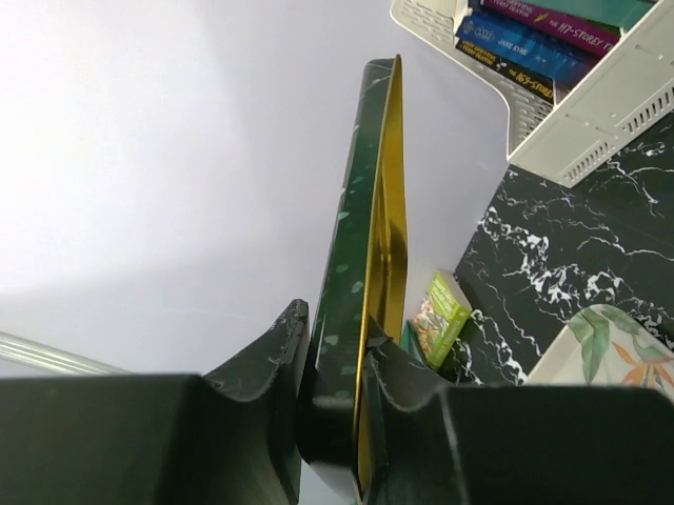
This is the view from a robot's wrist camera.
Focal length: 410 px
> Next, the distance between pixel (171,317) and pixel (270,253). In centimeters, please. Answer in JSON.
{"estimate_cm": 23.4}
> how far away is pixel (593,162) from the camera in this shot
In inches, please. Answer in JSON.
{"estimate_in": 17.8}
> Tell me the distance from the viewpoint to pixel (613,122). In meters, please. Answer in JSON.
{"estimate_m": 0.406}
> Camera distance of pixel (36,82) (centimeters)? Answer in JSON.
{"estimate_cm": 62.4}
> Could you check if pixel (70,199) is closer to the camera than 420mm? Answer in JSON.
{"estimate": false}
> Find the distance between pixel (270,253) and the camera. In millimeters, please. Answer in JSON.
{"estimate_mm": 730}
